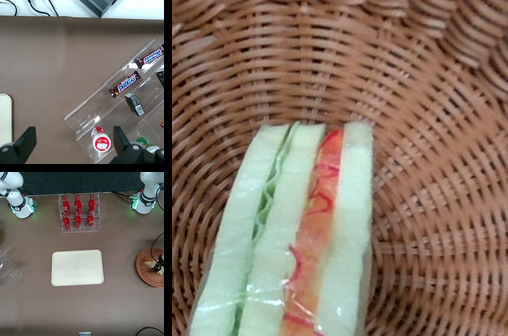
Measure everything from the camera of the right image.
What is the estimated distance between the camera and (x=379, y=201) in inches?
8.11

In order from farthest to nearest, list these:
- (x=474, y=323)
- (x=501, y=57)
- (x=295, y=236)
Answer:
(x=474, y=323) → (x=501, y=57) → (x=295, y=236)

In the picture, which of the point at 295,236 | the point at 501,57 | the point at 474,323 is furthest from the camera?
the point at 474,323

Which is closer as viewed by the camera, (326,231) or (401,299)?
(326,231)

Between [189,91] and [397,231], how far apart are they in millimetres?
111

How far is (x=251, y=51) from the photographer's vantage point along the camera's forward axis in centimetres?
20.6

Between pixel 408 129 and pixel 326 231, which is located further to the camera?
pixel 408 129

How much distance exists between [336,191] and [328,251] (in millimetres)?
24

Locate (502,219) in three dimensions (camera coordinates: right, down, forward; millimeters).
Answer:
(70, 23, 206)

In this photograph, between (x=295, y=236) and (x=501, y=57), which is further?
(x=501, y=57)

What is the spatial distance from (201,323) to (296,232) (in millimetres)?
41

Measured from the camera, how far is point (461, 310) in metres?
0.21

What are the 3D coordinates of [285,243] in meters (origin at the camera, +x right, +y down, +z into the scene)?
(-0.017, 0.024, 0.148)

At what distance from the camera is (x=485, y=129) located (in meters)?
0.20

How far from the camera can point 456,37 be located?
0.19 m

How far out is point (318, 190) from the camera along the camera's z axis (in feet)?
0.54

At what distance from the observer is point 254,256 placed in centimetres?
14.6

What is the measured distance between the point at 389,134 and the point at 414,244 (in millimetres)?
49

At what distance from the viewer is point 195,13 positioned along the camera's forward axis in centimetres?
19.8

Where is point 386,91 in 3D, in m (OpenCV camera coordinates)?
(0.019, -0.032, 0.203)

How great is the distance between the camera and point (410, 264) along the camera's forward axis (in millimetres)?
207

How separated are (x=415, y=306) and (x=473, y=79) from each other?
10.1 cm
